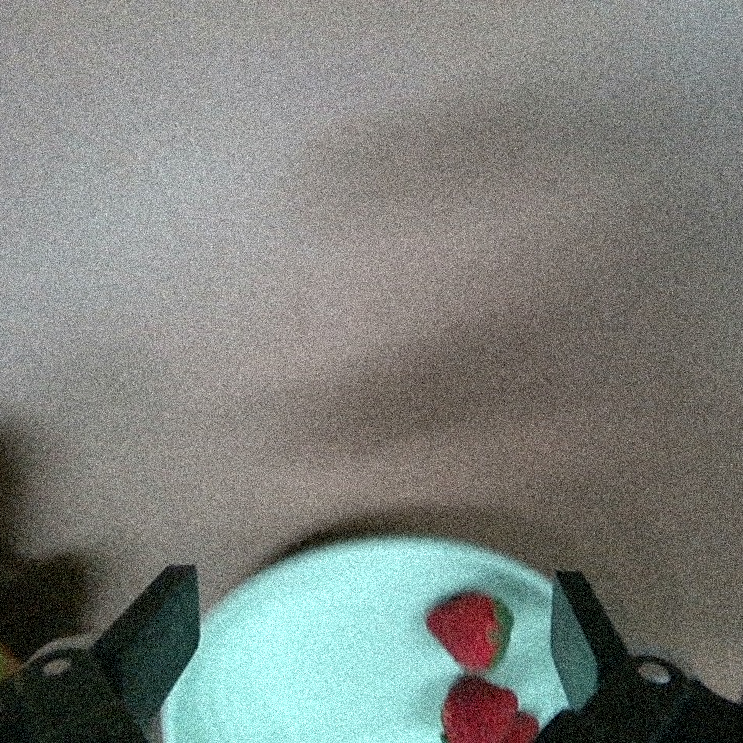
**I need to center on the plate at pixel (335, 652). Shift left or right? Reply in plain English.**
That's left.

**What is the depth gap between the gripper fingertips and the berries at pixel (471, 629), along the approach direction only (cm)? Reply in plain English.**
Roughly 9.1 cm.

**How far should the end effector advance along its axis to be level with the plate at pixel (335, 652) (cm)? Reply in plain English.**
That'd be 10.6 cm.

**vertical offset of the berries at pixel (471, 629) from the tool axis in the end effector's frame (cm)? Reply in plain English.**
Go 5.5 cm down.

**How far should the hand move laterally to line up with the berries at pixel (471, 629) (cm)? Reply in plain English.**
That's 3.5 cm right.

